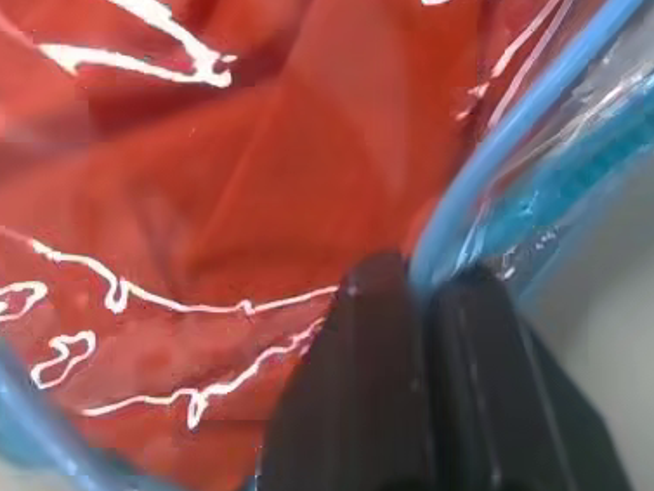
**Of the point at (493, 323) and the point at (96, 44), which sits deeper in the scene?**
the point at (96, 44)

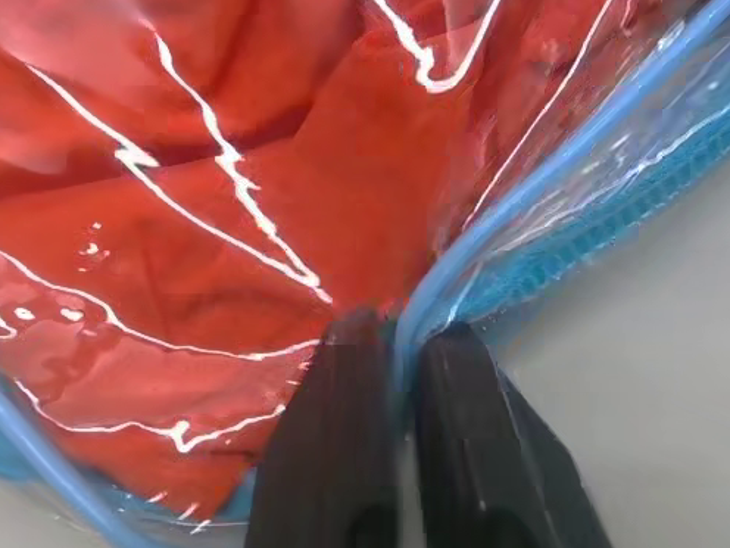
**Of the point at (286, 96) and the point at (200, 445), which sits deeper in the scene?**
the point at (286, 96)

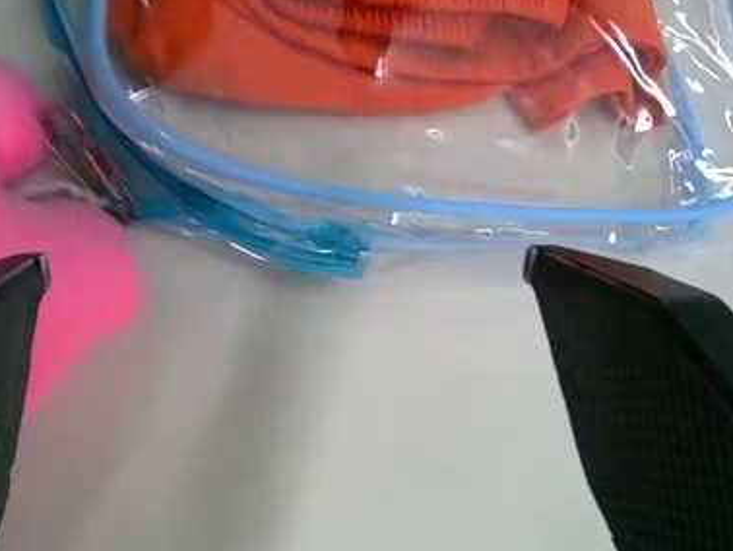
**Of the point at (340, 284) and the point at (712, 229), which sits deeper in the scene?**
the point at (712, 229)

